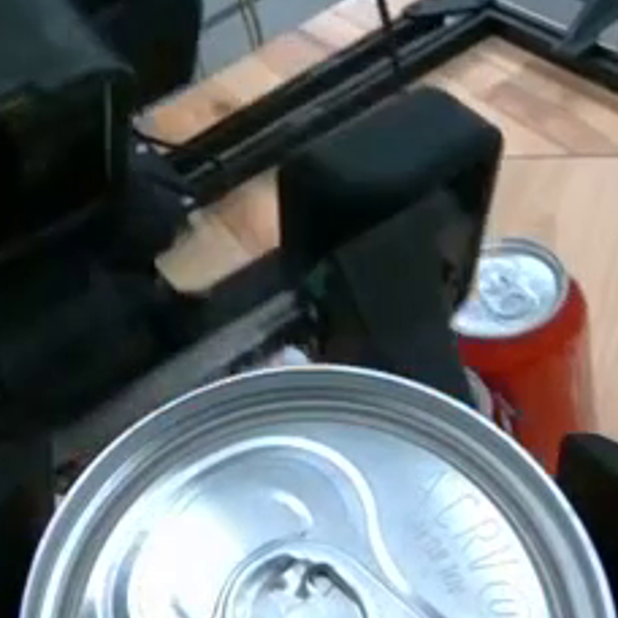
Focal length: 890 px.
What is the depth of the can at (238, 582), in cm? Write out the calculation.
Physical span: about 5.5 cm
Edges: (28, 582), (605, 582)
Span in pixels = 605 - 28 = 577 px
Distance = focal length * physical span / span in pixels = 890 * 5.5 / 577 = 8.5 cm
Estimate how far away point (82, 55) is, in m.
0.12
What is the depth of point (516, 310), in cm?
33.5
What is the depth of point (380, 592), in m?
0.08
